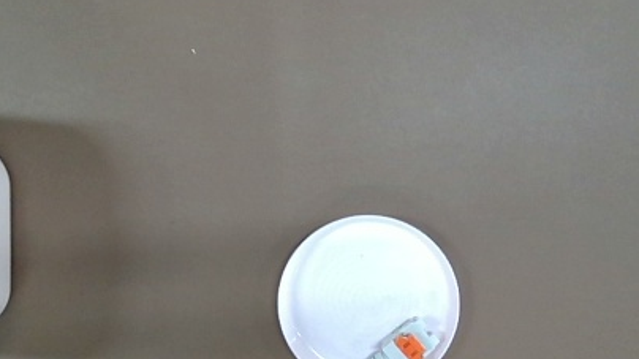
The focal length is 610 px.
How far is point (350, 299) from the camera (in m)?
0.64
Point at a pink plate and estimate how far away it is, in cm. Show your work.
Position in the image: (344, 282)
Endpoints: (277, 304), (459, 304)
Apparent span = 459 - 277 = 182 px
Physical span ≈ 18.6 cm
Depth = focal length × physical span / apparent span = 610 × 18.6 / 182 = 62.3 cm
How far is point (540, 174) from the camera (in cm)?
61.4
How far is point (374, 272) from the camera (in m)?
0.63
